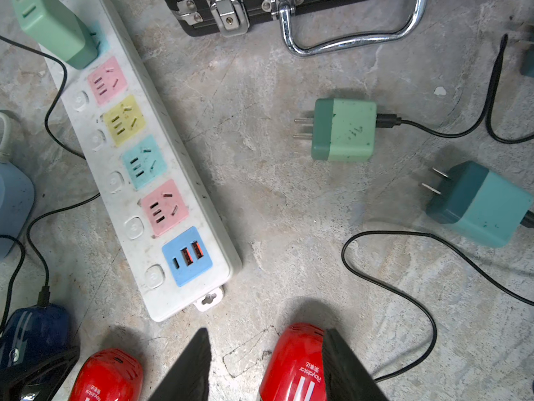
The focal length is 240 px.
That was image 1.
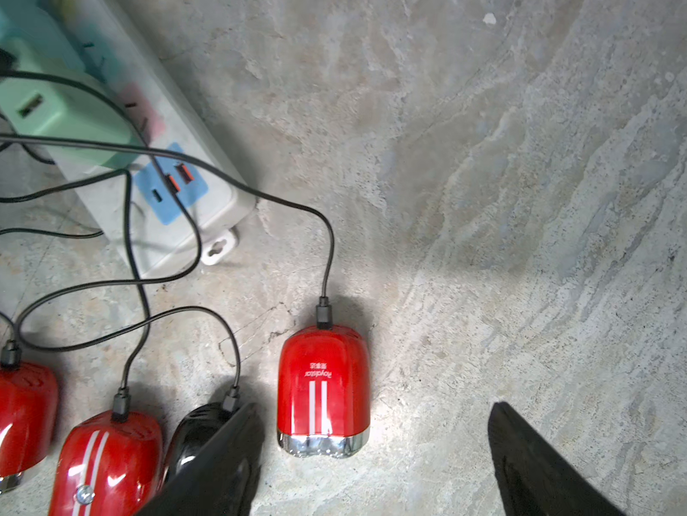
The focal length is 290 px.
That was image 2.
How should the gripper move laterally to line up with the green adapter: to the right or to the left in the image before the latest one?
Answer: Right.
